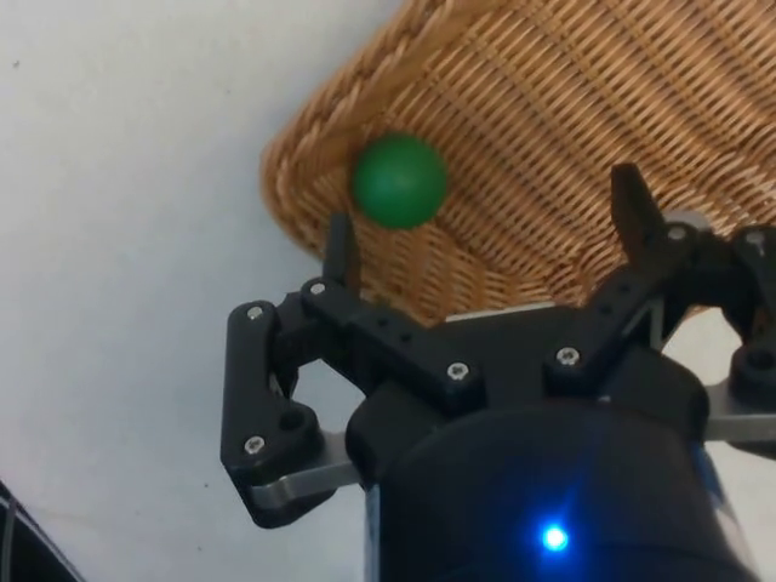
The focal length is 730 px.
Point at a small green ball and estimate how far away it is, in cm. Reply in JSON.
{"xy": [399, 181], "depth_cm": 33.4}
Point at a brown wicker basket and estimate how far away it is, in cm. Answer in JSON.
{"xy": [558, 146], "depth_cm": 35.1}
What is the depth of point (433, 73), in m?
0.332
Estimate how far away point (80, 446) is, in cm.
53.4
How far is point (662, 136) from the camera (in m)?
0.347
